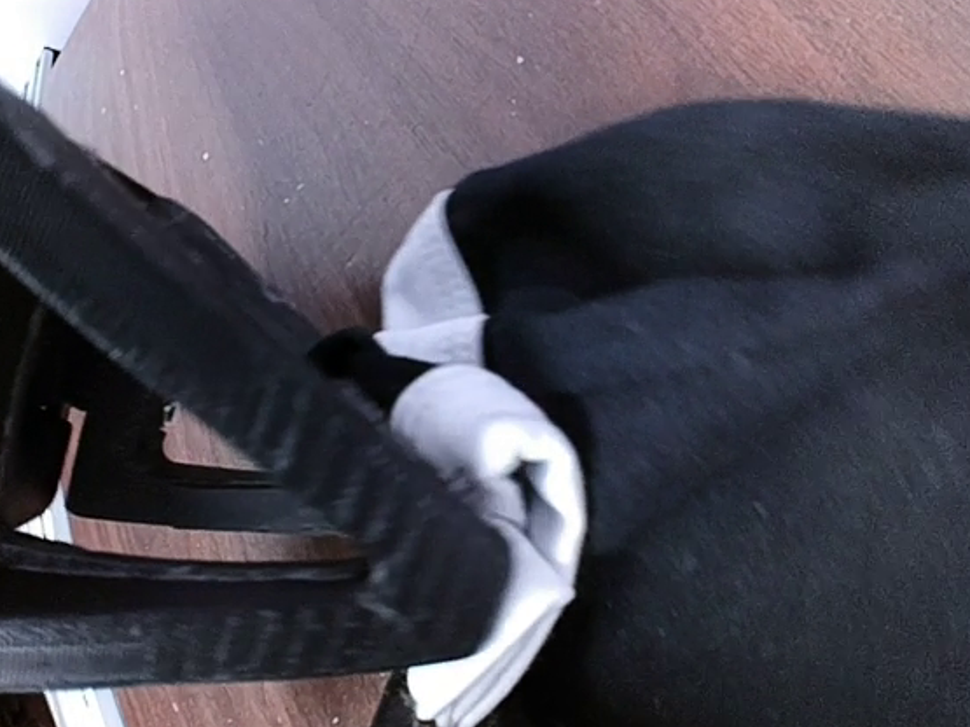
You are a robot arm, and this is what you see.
Q: Give the straight-line distance between the black fabric at x=736, y=294 and the tool tip. In cm, please.
A: 7.8 centimetres
